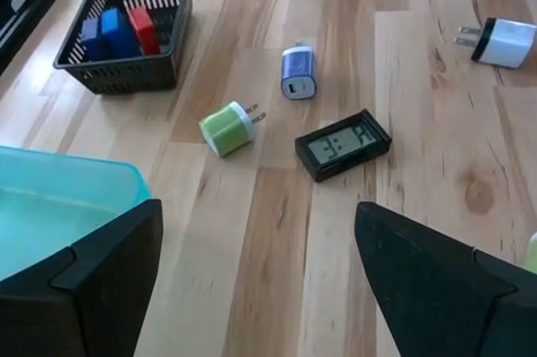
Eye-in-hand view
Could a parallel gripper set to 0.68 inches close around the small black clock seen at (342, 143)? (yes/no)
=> No
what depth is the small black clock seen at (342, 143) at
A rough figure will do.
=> Depth: 11 inches.
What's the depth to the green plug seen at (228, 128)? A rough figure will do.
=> That's 11 inches.
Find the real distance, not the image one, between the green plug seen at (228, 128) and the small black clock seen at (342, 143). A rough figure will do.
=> Roughly 3 inches.
